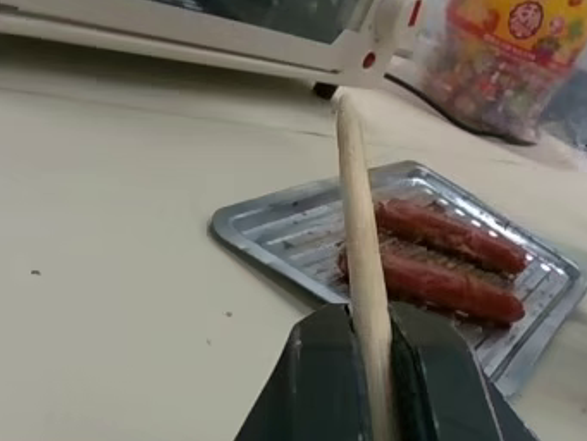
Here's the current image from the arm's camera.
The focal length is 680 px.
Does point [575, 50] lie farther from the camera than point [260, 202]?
yes

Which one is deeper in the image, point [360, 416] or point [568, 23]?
point [568, 23]

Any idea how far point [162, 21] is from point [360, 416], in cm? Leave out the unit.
35.6

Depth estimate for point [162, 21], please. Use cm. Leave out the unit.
38.8

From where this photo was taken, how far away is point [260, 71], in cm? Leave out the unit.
45.6

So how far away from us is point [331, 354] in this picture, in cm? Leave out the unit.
7.4

